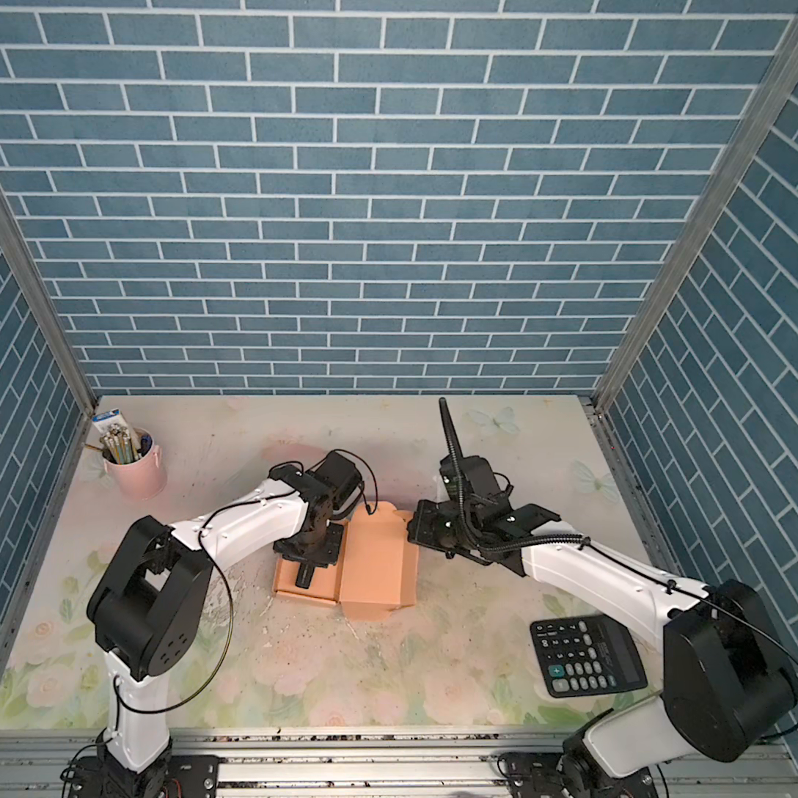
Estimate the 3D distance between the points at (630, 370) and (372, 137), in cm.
75.1
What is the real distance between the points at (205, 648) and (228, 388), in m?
0.595
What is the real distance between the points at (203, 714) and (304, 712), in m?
0.153
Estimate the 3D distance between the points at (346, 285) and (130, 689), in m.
0.781
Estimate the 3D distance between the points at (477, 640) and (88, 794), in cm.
61.5
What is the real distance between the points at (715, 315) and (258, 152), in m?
0.813
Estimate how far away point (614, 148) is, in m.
0.858
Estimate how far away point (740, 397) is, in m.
0.859
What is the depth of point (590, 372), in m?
1.220
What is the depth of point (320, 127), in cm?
83.0
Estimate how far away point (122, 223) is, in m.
0.948
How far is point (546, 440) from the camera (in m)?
1.192
